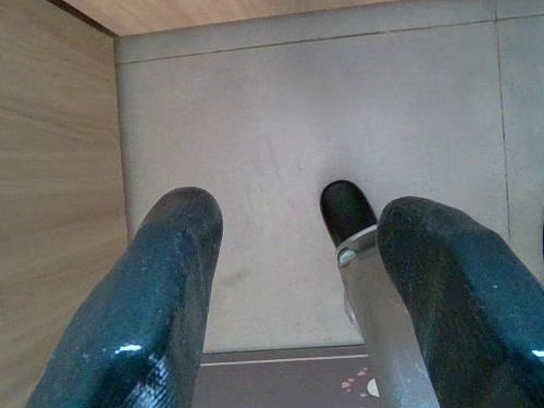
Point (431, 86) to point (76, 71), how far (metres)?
0.488 metres.
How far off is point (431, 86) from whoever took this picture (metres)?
0.629 metres.
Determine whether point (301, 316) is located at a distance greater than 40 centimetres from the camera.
Yes.
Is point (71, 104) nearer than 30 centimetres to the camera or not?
No.
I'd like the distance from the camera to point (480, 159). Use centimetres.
63.1 centimetres.
